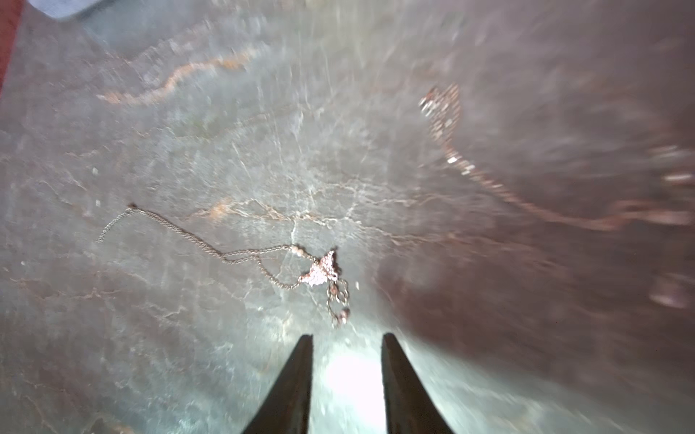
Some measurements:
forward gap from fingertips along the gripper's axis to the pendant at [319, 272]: 0.049 metres.
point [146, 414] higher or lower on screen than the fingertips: Lower.
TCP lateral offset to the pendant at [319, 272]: Left by 0.014 metres.
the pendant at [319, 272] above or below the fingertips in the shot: Above.
